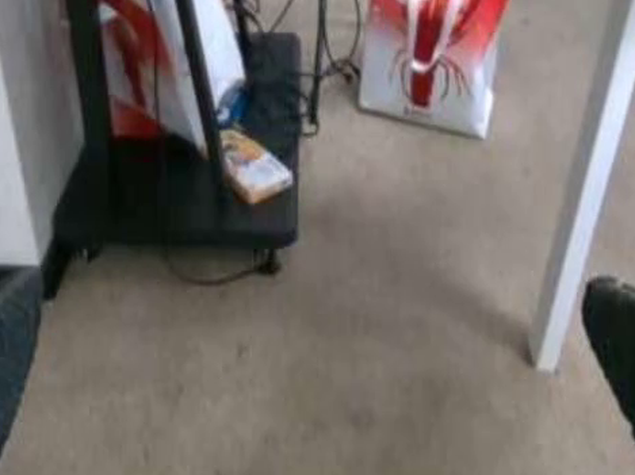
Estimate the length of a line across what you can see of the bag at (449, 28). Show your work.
True size ≈ 26.3 cm
Edge pixels: (368, 14), (495, 36)
Size in pixels = √((495 - 368)² + (36 - 14)²) = 129 px
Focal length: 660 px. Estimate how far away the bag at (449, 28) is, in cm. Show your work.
Depth = focal length · true size / size in pixels = 660 · 26.3 / 129 = 134.6 cm
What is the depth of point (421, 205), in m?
1.28
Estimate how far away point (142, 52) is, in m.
1.12
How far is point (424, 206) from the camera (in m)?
1.28
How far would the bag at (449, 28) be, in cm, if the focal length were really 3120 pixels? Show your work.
Depth = focal length · true size / size in pixels = 3120 · 26.3 / 129 = 636.1 cm
